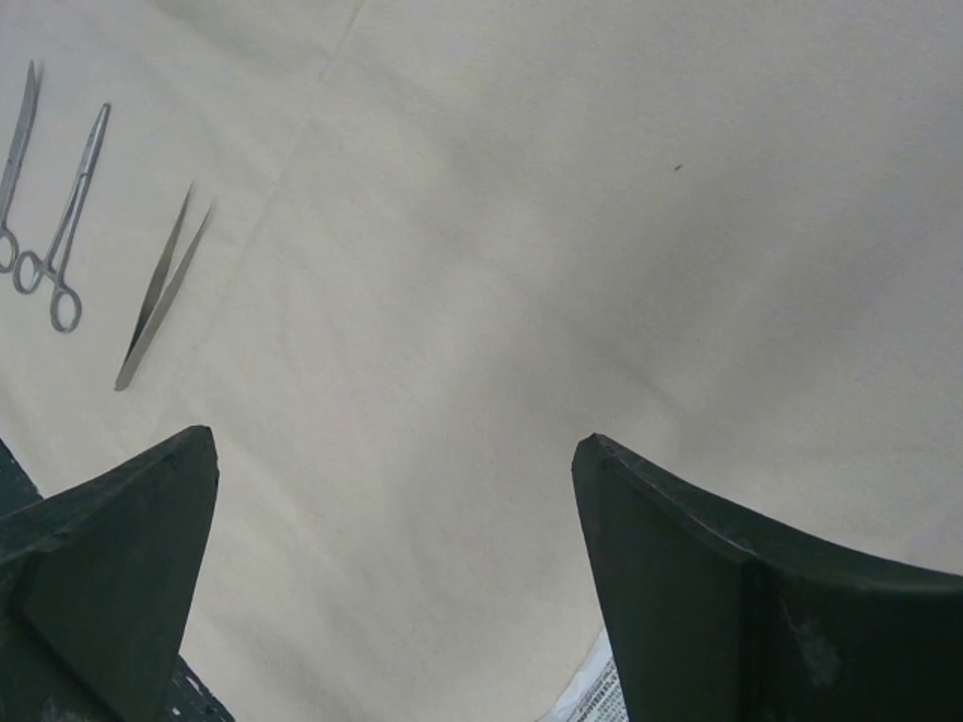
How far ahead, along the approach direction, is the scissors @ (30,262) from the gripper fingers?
236 millimeters
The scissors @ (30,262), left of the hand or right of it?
left
